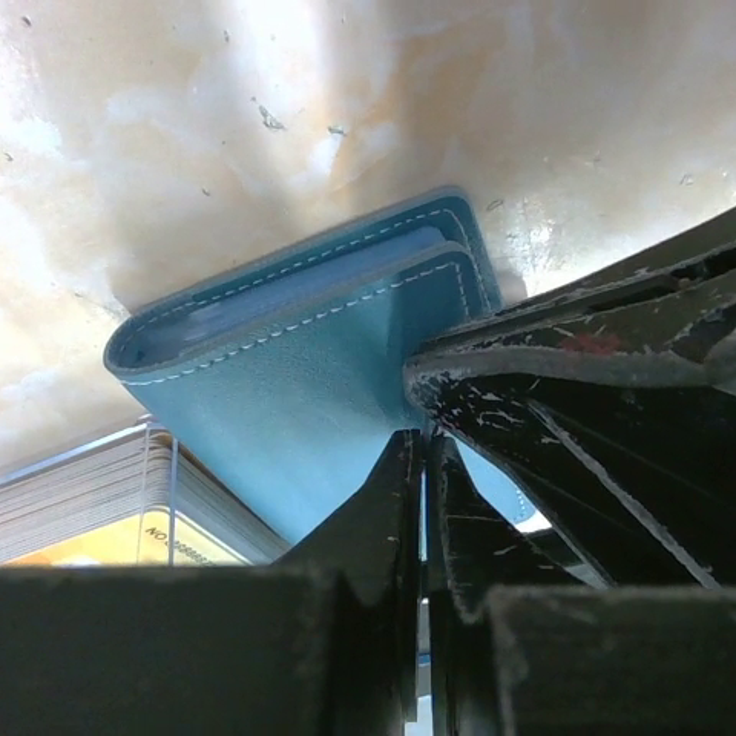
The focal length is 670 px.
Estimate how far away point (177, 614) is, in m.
0.032
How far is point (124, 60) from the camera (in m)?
0.100
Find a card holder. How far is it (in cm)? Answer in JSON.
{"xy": [290, 361], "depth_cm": 13.3}
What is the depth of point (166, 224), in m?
0.122
